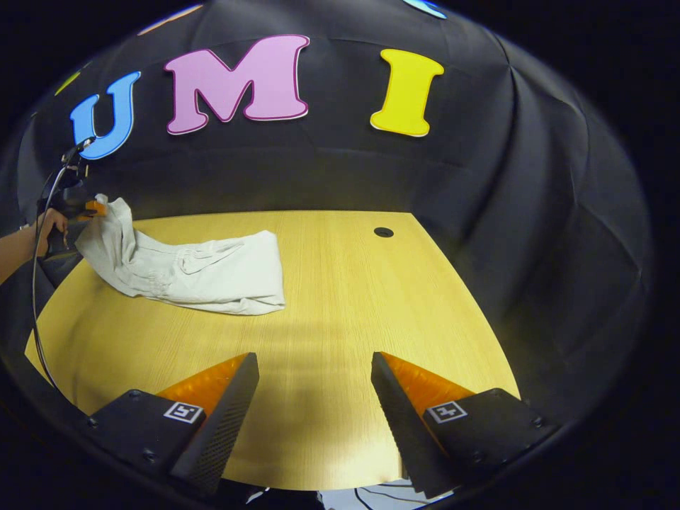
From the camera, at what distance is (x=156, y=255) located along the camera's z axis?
436 millimetres

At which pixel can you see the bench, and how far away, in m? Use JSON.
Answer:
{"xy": [342, 311], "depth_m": 0.381}

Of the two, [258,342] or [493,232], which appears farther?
[493,232]

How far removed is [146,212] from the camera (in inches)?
22.17

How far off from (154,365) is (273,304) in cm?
25.1

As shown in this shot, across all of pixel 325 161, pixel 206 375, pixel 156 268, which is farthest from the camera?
pixel 325 161

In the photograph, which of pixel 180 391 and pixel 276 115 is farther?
pixel 276 115

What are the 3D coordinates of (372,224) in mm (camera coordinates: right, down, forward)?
(96, -101, 645)

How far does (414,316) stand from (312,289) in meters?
0.197

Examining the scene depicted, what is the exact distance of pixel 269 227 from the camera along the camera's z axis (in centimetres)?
59.6

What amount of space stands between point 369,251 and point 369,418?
0.400 metres

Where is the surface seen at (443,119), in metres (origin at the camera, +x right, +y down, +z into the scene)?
(0.291, -0.410, 0.458)

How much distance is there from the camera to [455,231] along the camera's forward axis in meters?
0.673

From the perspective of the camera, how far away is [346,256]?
0.515 metres

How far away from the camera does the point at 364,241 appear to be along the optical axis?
1.860 feet

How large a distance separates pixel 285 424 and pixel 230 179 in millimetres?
644

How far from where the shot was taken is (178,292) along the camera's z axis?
0.354m

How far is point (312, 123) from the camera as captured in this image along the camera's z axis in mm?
460
